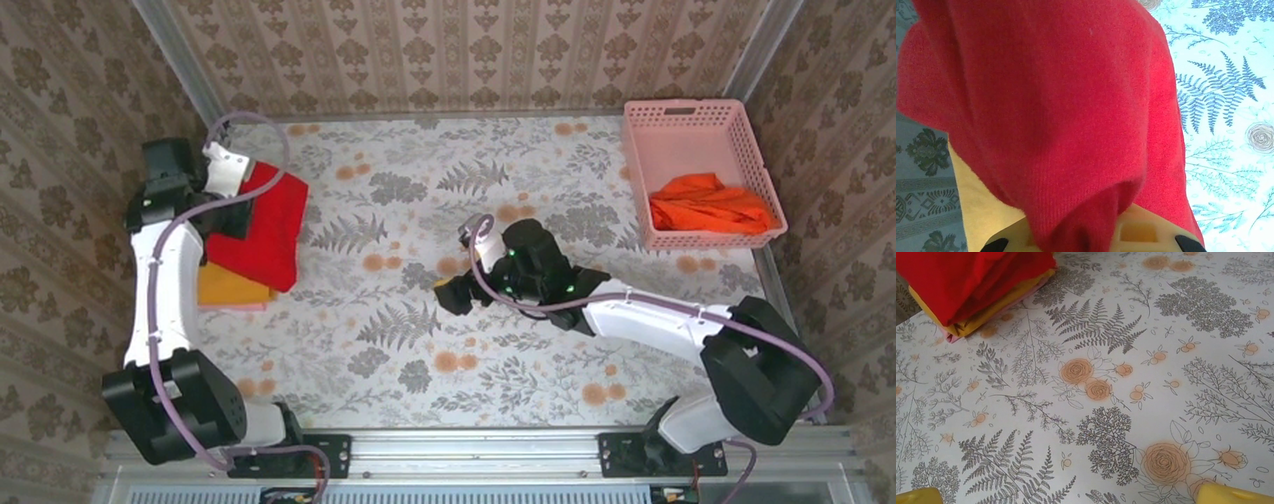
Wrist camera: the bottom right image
### whats the distance to the red t-shirt at (967, 271) from the gripper fingers
roughly 0.301 meters

